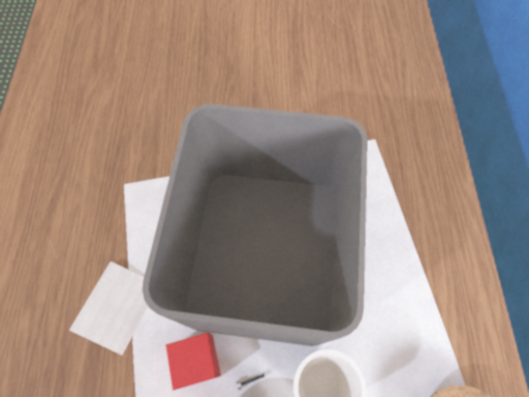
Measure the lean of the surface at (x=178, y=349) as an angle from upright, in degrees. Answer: 90 degrees.
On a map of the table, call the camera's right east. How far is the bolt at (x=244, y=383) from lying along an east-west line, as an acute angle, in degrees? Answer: 19 degrees.
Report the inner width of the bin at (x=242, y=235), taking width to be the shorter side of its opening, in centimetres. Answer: 16.9 cm.
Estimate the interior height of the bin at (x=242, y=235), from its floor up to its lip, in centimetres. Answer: 14.6 cm.
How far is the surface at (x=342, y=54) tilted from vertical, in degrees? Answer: 90 degrees.
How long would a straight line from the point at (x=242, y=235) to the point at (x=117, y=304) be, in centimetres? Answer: 16.8 cm.
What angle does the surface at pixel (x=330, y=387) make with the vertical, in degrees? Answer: 90 degrees.
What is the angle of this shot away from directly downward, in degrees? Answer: 23 degrees.
